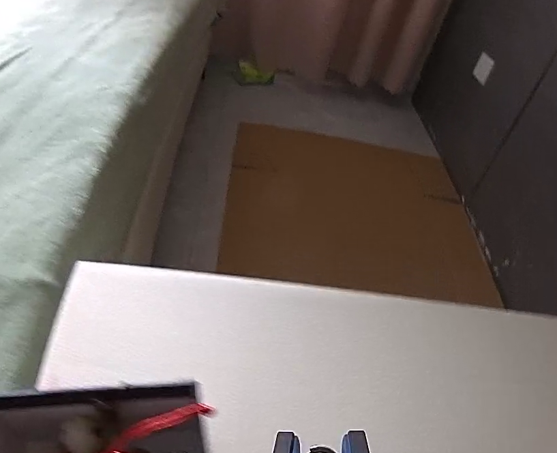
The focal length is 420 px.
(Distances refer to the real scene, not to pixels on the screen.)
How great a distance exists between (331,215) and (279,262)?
21.7 cm

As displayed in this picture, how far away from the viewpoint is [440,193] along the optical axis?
1202 millimetres

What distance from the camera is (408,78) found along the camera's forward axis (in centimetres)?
156.4

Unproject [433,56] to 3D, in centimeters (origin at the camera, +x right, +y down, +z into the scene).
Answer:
(57.2, -70.2, 148.4)

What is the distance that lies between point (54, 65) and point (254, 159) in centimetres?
69.5

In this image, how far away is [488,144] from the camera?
1081 mm

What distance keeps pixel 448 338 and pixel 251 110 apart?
3.980 ft

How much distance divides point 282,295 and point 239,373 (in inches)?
2.56

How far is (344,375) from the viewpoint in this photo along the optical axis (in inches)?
9.45

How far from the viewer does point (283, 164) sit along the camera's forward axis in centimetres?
116.5

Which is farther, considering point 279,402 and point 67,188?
point 67,188

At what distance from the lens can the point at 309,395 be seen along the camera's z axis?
227 millimetres

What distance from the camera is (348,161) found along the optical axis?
1.230m

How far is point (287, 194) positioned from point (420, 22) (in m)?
0.871

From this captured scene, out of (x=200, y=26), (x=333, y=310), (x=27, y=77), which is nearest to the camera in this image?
(x=333, y=310)

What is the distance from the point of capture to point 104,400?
155mm

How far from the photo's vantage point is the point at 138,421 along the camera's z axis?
6.39 inches

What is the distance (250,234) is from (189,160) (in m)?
0.316

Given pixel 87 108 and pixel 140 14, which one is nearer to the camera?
pixel 87 108

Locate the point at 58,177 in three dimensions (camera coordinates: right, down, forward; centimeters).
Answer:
(-19.7, -5.5, 34.4)

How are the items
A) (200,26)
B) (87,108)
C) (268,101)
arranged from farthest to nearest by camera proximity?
(268,101)
(200,26)
(87,108)

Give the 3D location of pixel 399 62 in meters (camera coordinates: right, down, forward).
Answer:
(0.431, -0.648, 1.477)

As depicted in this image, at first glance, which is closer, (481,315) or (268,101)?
(481,315)
